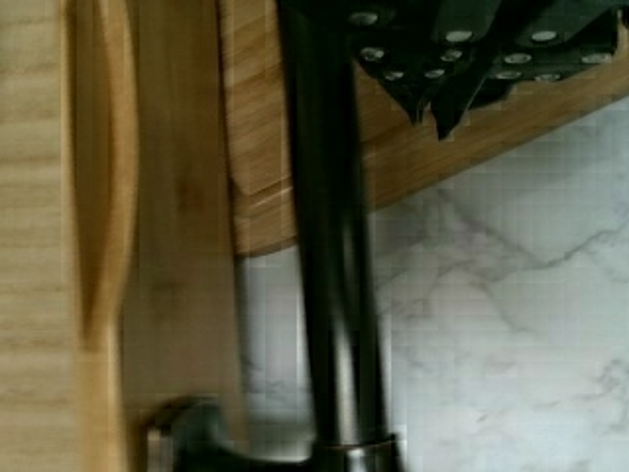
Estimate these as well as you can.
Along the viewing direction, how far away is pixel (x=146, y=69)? 7.2 in
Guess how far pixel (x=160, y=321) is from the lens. 6.8 in
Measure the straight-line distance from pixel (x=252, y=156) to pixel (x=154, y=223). 3.2 in
